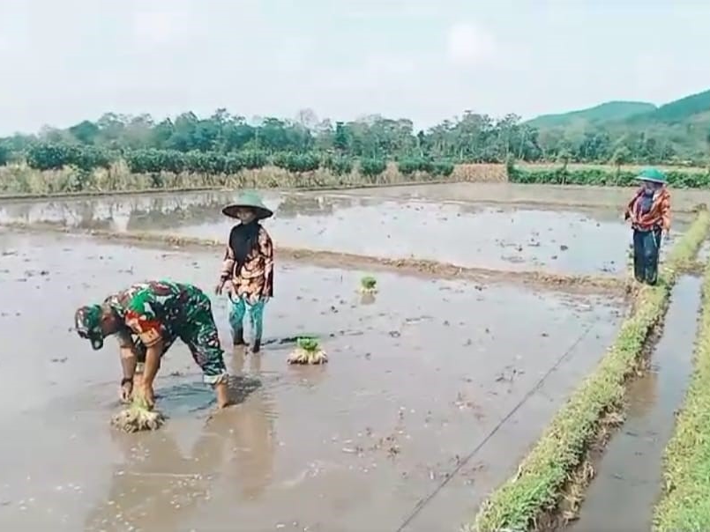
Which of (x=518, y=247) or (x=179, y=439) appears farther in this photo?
(x=518, y=247)

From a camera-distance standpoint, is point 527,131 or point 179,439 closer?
point 179,439

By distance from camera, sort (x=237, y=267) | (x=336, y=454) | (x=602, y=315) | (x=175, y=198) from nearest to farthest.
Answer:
(x=336, y=454), (x=237, y=267), (x=602, y=315), (x=175, y=198)

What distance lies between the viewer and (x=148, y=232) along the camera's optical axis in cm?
1805

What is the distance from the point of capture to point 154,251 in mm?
15145

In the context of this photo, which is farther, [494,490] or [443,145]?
[443,145]

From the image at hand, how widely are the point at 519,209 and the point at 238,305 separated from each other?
19.5m

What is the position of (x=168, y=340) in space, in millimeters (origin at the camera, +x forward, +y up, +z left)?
(5947, -547, 1364)

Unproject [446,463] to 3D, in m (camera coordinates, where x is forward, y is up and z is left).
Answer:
(5.09, -1.27, -0.59)

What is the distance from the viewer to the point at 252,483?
189 inches

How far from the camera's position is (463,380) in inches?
272

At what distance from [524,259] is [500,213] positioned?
1009 centimetres

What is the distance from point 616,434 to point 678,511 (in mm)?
1670

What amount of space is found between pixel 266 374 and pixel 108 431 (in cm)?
173

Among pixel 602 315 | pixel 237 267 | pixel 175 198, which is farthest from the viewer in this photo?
pixel 175 198

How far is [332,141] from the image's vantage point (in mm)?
58971

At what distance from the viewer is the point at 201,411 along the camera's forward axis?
6.07 m

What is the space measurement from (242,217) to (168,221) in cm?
1409

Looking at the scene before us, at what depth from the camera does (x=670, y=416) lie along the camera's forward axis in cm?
608

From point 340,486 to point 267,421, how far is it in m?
1.31

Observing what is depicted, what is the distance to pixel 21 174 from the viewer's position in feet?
92.1

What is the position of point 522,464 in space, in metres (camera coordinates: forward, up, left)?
(4.75, -1.19, -1.01)

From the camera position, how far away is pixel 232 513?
441 cm
